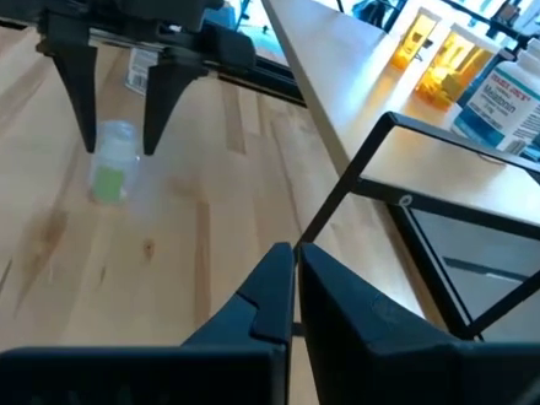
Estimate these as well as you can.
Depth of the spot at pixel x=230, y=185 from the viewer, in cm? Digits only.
40
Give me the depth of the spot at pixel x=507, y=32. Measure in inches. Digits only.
137
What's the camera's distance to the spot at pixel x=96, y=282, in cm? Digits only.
26
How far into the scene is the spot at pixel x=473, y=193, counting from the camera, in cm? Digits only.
24
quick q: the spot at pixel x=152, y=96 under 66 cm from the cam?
Yes
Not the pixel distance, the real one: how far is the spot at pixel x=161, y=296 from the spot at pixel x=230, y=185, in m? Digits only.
0.15
